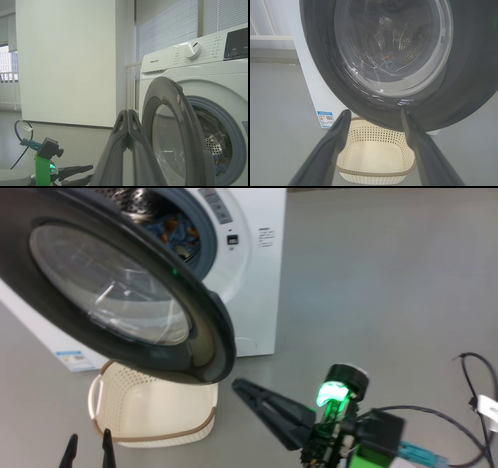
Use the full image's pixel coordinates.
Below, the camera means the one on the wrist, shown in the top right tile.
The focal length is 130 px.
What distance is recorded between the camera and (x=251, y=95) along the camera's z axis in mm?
798

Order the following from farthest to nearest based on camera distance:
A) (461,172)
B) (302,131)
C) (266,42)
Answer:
1. (266,42)
2. (302,131)
3. (461,172)

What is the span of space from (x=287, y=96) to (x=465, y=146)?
100.9 cm

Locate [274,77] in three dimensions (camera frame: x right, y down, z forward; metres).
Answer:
(-0.751, -0.118, 0.959)

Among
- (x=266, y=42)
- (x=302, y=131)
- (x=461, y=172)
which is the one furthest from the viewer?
(x=266, y=42)

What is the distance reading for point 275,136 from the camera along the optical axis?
1.961ft

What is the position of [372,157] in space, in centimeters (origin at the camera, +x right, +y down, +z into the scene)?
(-0.8, 26.5, 52.9)

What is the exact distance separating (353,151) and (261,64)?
117.7cm

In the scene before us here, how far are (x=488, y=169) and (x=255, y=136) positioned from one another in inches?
40.15

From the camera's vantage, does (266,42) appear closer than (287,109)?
No

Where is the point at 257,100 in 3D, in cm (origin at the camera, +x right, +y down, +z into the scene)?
(-70.3, 4.3, 77.0)

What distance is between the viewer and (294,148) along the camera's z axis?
1.826 ft

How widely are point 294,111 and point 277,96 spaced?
7.36 inches

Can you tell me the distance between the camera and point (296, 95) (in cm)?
81.0

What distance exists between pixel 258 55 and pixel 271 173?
1.065 metres

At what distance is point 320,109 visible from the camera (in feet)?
1.812

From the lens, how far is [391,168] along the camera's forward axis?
48.7 cm

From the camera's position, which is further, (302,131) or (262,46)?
(262,46)

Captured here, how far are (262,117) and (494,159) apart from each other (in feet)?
3.689

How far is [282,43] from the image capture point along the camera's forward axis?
43.14 inches

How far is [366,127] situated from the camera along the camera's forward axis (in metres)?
0.540

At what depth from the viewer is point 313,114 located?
704mm

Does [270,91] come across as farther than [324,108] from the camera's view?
Yes
